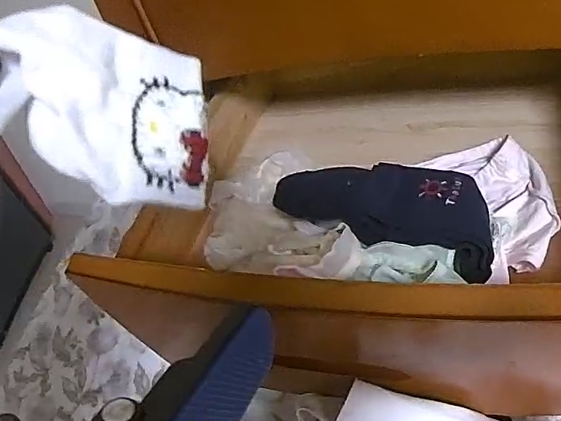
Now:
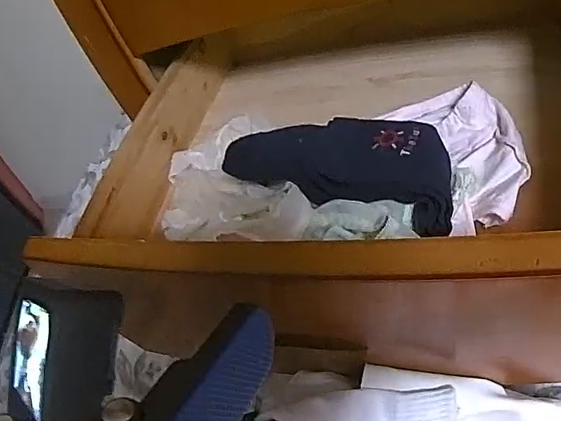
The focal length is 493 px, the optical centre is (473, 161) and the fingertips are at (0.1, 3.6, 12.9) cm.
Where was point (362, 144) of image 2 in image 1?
[408, 191]
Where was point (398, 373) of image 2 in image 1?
[424, 404]
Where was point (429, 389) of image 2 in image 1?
[451, 420]
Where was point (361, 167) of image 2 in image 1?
[407, 212]
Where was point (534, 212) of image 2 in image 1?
out of view
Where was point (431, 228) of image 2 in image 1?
[472, 273]
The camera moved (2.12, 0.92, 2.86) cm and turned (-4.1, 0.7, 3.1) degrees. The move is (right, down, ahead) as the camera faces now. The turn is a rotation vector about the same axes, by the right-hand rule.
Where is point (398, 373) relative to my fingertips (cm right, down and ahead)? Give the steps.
Same point in image 1: (424, 404)
Lens distortion: too large to triangulate
Estimated depth ≈ 25.7 cm
Right of the camera ≈ -4.2 cm
Down from the camera ≈ 11.9 cm
Offset = (right, down, depth) − fingertips = (-4.2, 11.9, 25.7) − (0.1, 3.6, 12.9) = (-4.3, 8.3, 12.8) cm
Is that point where the fingertips would close? no
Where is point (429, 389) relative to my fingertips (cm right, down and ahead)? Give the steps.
Same point in image 1: (451, 420)
Lens distortion: too large to triangulate
Estimated depth ≈ 25.4 cm
Right of the camera ≈ -2.5 cm
Down from the camera ≈ 12.7 cm
Offset = (right, down, depth) − fingertips = (-2.5, 12.7, 25.4) − (0.1, 3.6, 12.9) = (-2.6, 9.1, 12.5) cm
Is that point where the fingertips would close? no
